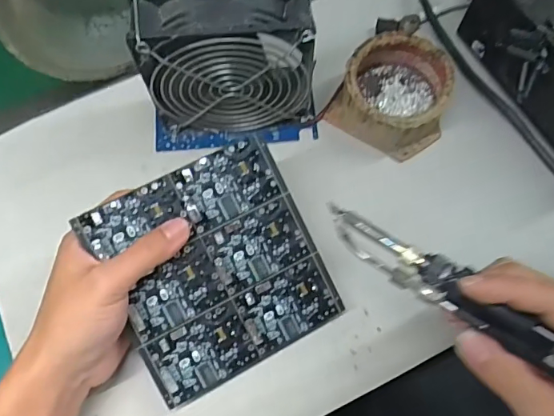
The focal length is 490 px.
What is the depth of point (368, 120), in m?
0.38
